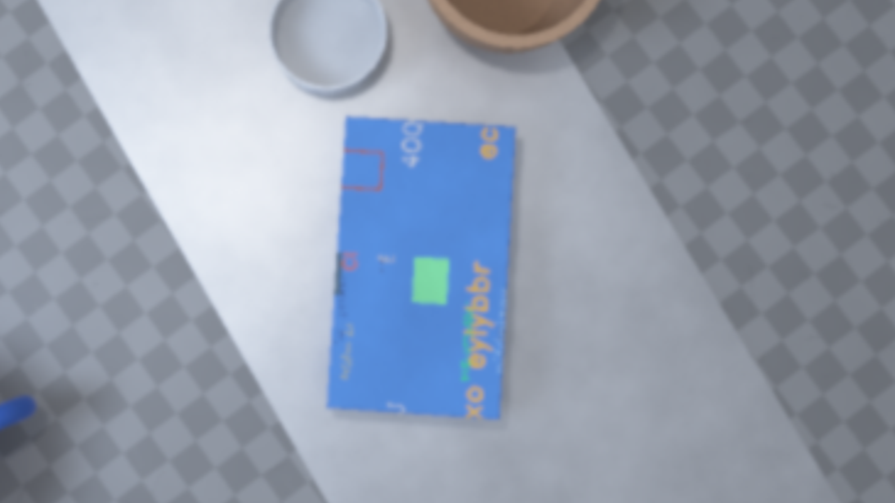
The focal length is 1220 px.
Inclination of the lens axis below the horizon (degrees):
85°
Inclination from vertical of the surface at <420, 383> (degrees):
90°
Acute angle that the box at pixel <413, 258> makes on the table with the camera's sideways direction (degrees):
86°
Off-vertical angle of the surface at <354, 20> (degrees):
90°
